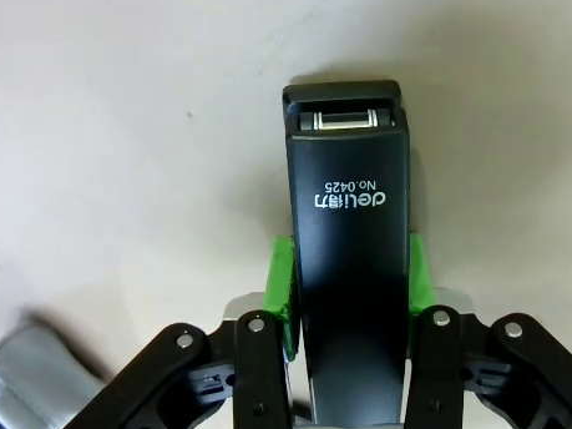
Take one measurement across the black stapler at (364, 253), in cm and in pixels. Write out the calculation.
Real size ≈ 2.8 cm
Edge pixels: (295, 258), (410, 250)
Size in pixels = √((410 − 295)² + (258 − 250)²) = 115 px
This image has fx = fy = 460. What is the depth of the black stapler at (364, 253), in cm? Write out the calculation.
Depth = focal length × real size ÷ size in pixels = 460 × 2.8 ÷ 115 = 11.2 cm
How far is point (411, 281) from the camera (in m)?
0.118
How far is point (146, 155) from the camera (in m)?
0.150
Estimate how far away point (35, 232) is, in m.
0.180
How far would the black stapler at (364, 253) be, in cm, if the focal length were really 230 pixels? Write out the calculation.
Depth = focal length × real size ÷ size in pixels = 230 × 2.8 ÷ 115 = 5.6 cm
